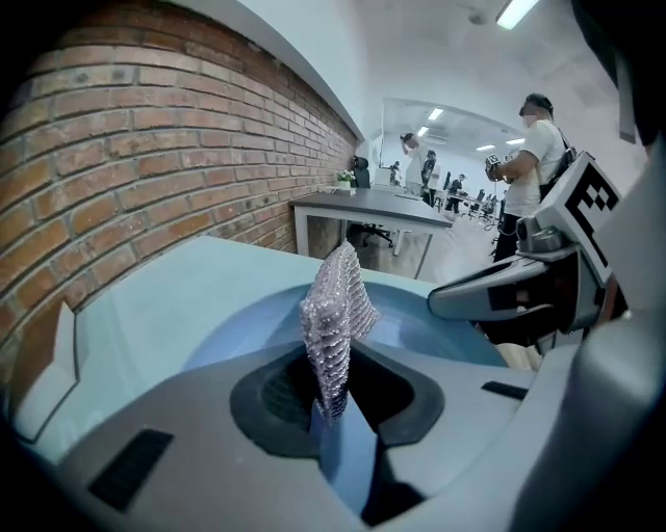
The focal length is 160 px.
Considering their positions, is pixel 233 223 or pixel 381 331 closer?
pixel 381 331

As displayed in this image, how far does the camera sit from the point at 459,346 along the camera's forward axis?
0.112 metres

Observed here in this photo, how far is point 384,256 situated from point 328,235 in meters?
0.817

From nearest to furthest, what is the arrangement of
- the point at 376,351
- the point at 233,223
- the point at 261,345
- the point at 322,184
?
the point at 376,351, the point at 261,345, the point at 233,223, the point at 322,184

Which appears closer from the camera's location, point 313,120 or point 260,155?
point 260,155

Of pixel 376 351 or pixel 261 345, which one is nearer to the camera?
pixel 376 351

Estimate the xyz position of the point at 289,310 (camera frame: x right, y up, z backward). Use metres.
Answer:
(-0.042, -0.049, -0.156)

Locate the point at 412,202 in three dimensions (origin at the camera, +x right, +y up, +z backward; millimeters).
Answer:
(582, 433, -1009)

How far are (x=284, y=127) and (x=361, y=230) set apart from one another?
201.3 centimetres

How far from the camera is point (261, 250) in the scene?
1.001 ft

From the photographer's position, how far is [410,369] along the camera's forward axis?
0.062 meters

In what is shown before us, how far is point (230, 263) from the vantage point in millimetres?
262

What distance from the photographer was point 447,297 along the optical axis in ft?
0.370

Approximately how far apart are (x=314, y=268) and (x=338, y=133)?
64.31 inches

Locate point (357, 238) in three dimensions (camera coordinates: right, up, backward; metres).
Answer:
(0.403, 0.367, -2.334)

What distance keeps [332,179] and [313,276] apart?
1.387 meters

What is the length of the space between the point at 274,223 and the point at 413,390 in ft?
2.592

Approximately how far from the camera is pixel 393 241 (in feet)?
7.329

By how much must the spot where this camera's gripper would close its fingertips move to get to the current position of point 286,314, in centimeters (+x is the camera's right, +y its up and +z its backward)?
(-5.3, 0.1, -4.4)

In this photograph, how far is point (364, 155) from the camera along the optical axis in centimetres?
207.8

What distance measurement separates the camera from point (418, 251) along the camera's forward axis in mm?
2078

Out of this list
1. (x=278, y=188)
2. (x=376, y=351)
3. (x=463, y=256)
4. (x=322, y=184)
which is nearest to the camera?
(x=376, y=351)

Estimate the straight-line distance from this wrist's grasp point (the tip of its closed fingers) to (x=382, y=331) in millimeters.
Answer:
58

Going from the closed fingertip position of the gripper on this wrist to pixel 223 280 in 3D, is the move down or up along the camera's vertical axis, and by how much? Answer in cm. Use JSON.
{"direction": "up", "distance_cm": 2.6}

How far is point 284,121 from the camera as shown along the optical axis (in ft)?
1.954

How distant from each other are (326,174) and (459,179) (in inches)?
184.30

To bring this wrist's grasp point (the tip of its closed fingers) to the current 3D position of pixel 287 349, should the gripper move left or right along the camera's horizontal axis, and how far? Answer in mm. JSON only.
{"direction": "left", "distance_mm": 34}
